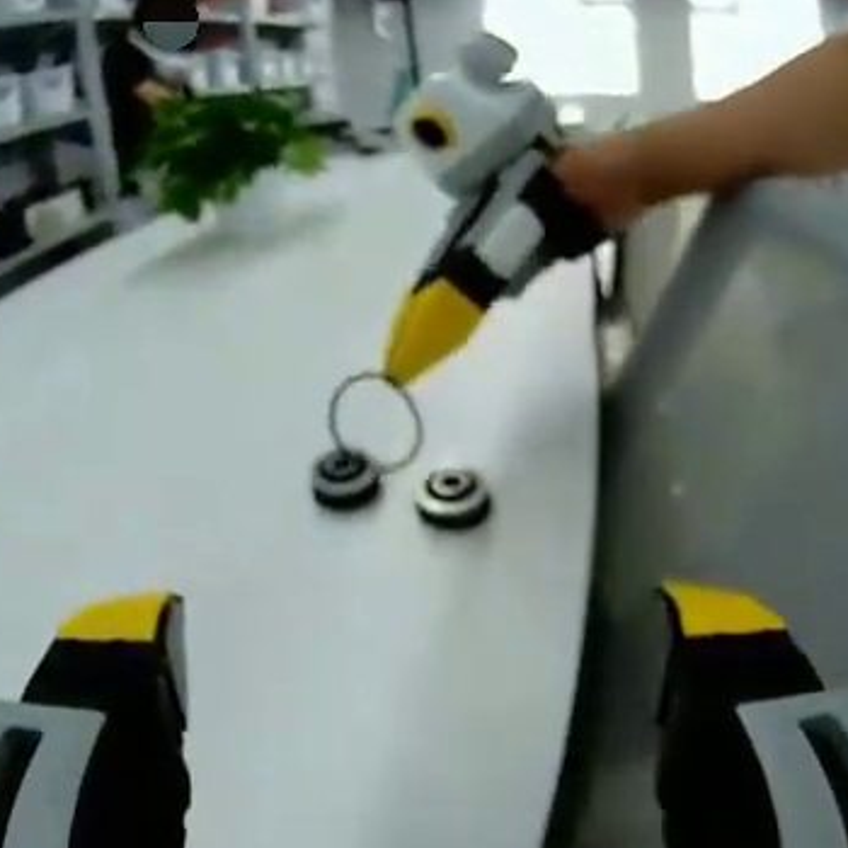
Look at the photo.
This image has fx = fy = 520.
Question: To start with the rightmost of the two items in the image, which should the arm pick up, the small metal wheel located at (451, 502) or the green plant located at (209, 149)?
Answer: the small metal wheel

Question: In standard image coordinates, is the x value of the green plant located at (209, 149) less than half the image width?
Answer: yes

Question: If the only one of the small metal wheel located at (451, 502) and the green plant located at (209, 149) left unmoved is the one nearest the lens, is the small metal wheel located at (451, 502) left unmoved?
Answer: yes

